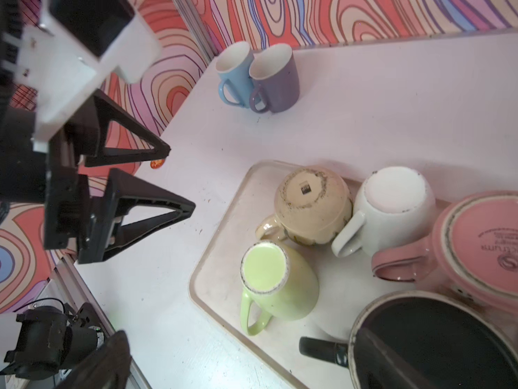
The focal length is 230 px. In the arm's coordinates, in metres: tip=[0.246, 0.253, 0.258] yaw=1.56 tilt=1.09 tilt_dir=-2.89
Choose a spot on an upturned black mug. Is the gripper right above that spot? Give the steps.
Upturned black mug: pixel (460, 344)
Spot straight below the gripper: (312, 355)
Gap right in the image ≈ 0.105 m
Gap up in the image ≈ 0.003 m
Image right, in the arm's axes = (cos(yaw), sin(yaw)) = (cos(1.56), sin(1.56)) = (0.011, 1.000)
Image up, in the arm's axes = (-sin(yaw), cos(yaw)) = (-1.000, 0.011)
Move = gap right × image right + gap up × image up = 0.105 × (0.011, 1.000) + 0.003 × (-1.000, 0.011) = (-0.002, 0.105) m
Goal = tip + move = (0.246, 0.253) + (-0.002, 0.105) = (0.244, 0.358) m
Distance to move = √((-0.002)² + 0.105²) = 0.105 m
Lined up (within 0.02 m)? 0.105 ≥ 0.02, so no
